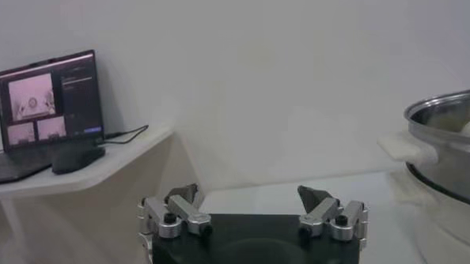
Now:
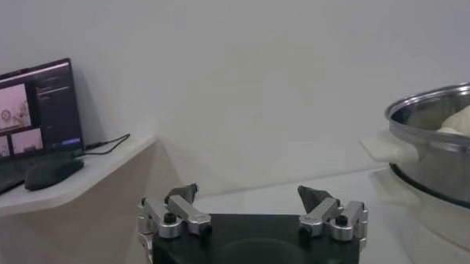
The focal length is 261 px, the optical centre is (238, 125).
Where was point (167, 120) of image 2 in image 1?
[184, 113]
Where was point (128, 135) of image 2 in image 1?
[147, 126]
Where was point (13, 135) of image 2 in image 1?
[38, 122]
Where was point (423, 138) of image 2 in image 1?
[443, 139]
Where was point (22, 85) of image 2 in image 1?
[49, 75]
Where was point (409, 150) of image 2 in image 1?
[428, 151]
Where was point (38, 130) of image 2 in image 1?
[61, 117]
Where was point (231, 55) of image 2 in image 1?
[250, 51]
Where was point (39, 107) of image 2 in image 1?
[64, 96]
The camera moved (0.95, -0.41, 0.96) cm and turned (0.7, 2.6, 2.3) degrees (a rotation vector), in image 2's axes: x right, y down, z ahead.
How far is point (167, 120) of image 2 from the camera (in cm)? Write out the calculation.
In image 1: (184, 113)
Lens distortion: small
With the camera's turn undone = (184, 113) rotated by (-0.7, -2.6, -2.3) degrees = (171, 119)
Shift in x = 171 − 167 = 4 px, too small to triangulate
Depth ≈ 70.1 cm
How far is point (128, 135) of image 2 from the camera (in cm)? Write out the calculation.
In image 1: (147, 126)
Lens distortion: small
With the camera's turn undone = (147, 126) rotated by (-0.7, -2.6, -2.3) degrees = (134, 133)
Shift in x = 134 − 128 = 6 px, too small to triangulate
Depth ≈ 71.3 cm
